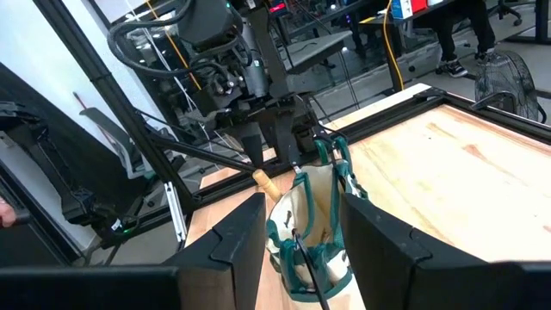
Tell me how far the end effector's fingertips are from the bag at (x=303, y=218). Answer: ~26.8 centimetres
